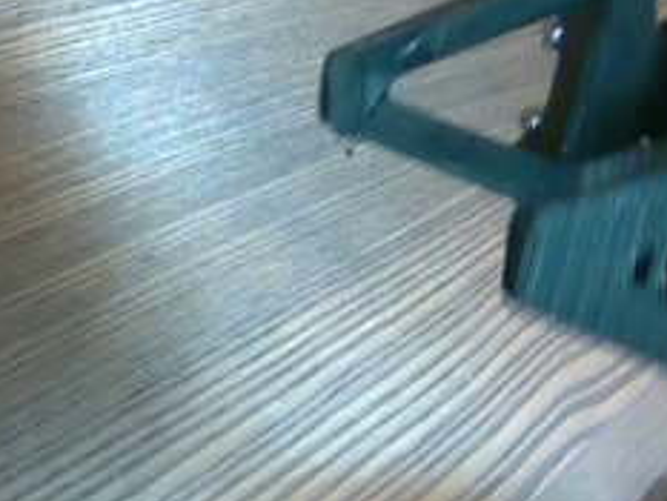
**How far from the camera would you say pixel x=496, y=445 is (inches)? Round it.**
Around 16 inches.

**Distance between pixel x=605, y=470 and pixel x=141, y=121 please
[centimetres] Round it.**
Around 34 centimetres.

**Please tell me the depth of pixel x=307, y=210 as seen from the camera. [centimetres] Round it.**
Around 32 centimetres.

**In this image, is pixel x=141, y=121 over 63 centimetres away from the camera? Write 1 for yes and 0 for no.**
0

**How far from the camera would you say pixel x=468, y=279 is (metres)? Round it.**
Around 0.40 metres.

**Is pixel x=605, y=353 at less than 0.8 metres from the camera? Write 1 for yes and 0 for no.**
1

